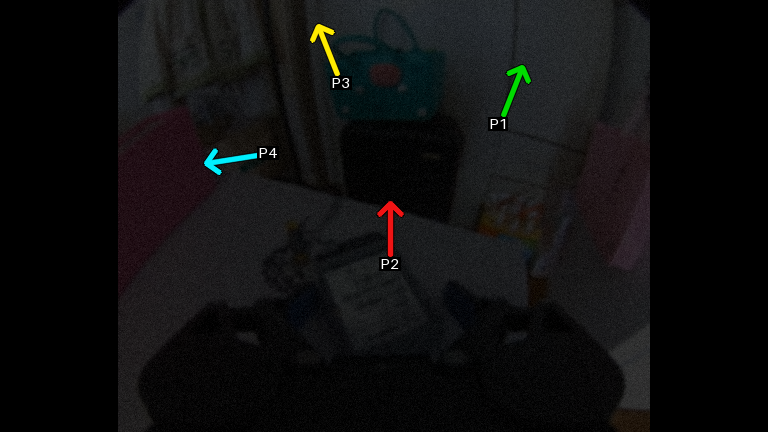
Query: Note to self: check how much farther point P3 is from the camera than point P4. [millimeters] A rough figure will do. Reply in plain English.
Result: Approximately 409mm.
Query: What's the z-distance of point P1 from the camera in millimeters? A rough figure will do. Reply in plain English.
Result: Point P1 sits about 549mm away.
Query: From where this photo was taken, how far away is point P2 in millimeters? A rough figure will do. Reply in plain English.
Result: Approximately 803mm.
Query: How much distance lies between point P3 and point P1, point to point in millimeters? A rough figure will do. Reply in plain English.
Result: The distance is about 702mm.
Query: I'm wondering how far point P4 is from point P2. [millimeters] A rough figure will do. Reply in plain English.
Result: Just about 621mm.
